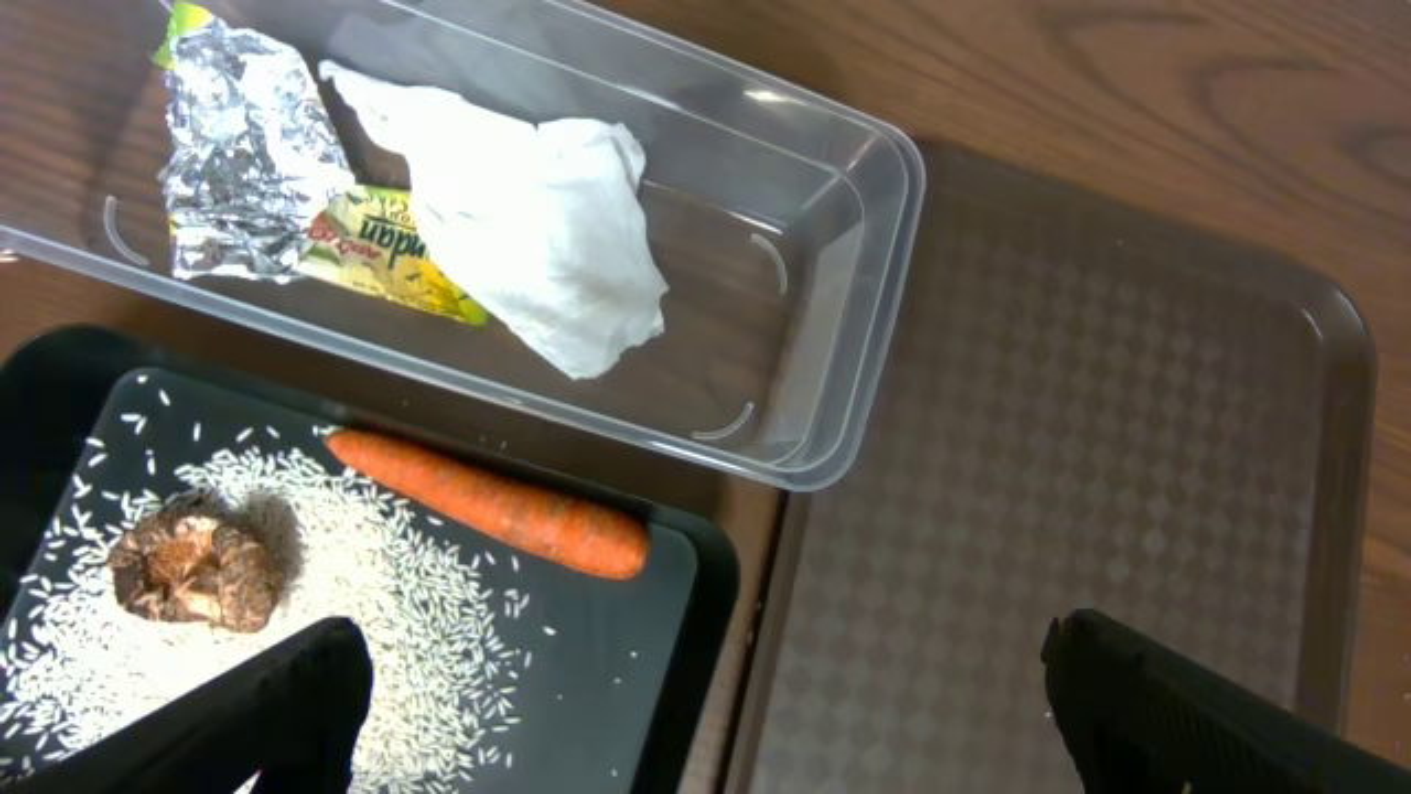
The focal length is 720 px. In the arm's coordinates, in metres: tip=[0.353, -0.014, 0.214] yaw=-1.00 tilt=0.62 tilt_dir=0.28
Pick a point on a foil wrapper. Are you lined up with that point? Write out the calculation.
Foil wrapper: at (256, 173)
Spot straight below the gripper: (609, 545)
Offset right in the picture ≈ -0.144 m
Offset up in the picture ≈ 0.145 m
Picture right, in the arm's axes = (cos(yaw), sin(yaw)) = (cos(-1.00), sin(-1.00)) = (0.540, -0.841)
Picture up, in the arm's axes = (-sin(yaw), cos(yaw)) = (0.841, 0.540)
Move = offset right × picture right + offset up × picture up = -0.144 × (0.540, -0.841) + 0.145 × (0.841, 0.540) = (0.044, 0.199) m
Goal = tip + move = (0.353, -0.014) + (0.044, 0.199) = (0.397, 0.185) m
Length of the move = √(0.044² + 0.199²) = 0.204 m
Lined up (within 0.02 m)? 0.204 ≥ 0.02, so no
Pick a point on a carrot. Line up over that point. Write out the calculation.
Carrot: at (561, 528)
Spot straight below the gripper: (609, 545)
Offset right in the picture ≈ -0.020 m
Offset up in the picture ≈ 0.007 m
Picture right, in the arm's axes = (cos(yaw), sin(yaw)) = (cos(-1.00), sin(-1.00)) = (0.540, -0.841)
Picture up, in the arm's axes = (-sin(yaw), cos(yaw)) = (0.841, 0.540)
Move = offset right × picture right + offset up × picture up = -0.020 × (0.540, -0.841) + 0.007 × (0.841, 0.540) = (-0.005, 0.021) m
Goal = tip + move = (0.353, -0.014) + (-0.005, 0.021) = (0.348, 0.007) m
Length of the move = √((-0.005)² + 0.021²) = 0.022 m
Lined up to begin with (within 0.02 m)? 0.022 ≥ 0.02, so no
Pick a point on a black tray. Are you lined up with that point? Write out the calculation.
Black tray: at (625, 662)
Spot straight below the gripper: (609, 545)
Offset right in the picture ≈ 0.008 m
Offset up in the picture ≈ -0.052 m
Picture right, in the arm's axes = (cos(yaw), sin(yaw)) = (cos(-1.00), sin(-1.00)) = (0.540, -0.841)
Picture up, in the arm's axes = (-sin(yaw), cos(yaw)) = (0.841, 0.540)
Move = offset right × picture right + offset up × picture up = 0.008 × (0.540, -0.841) + (-0.052) × (0.841, 0.540) = (-0.039, -0.035) m
Goal = tip + move = (0.353, -0.014) + (-0.039, -0.035) = (0.314, -0.049) m
Length of the move = √((-0.039)² + (-0.035)²) = 0.052 m
Lined up (within 0.02 m)? 0.052 ≥ 0.02, so no
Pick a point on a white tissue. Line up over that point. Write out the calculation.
White tissue: at (532, 223)
Spot straight below the gripper: (609, 545)
Offset right in the picture ≈ -0.036 m
Offset up in the picture ≈ 0.129 m
Picture right, in the arm's axes = (cos(yaw), sin(yaw)) = (cos(-1.00), sin(-1.00)) = (0.540, -0.841)
Picture up, in the arm's axes = (-sin(yaw), cos(yaw)) = (0.841, 0.540)
Move = offset right × picture right + offset up × picture up = -0.036 × (0.540, -0.841) + 0.129 × (0.841, 0.540) = (0.089, 0.100) m
Goal = tip + move = (0.353, -0.014) + (0.089, 0.100) = (0.442, 0.086) m
Length of the move = √(0.089² + 0.100²) = 0.134 m
Lined up to begin with (within 0.02 m)? 0.134 ≥ 0.02, so no
